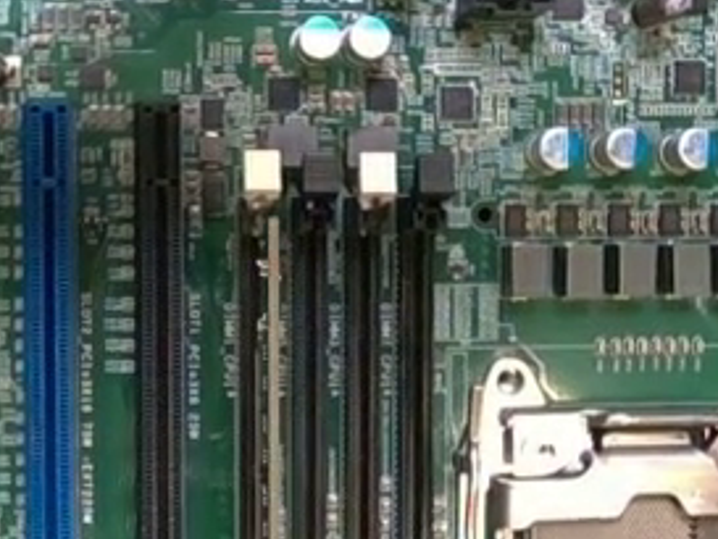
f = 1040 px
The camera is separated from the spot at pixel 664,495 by 0.21 meters.
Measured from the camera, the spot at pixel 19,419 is 0.19 meters away.
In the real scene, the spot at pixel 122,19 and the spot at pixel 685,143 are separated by 0.11 meters, point to point.
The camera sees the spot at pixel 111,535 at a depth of 0.20 meters.
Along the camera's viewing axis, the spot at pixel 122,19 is 0.19 meters out.
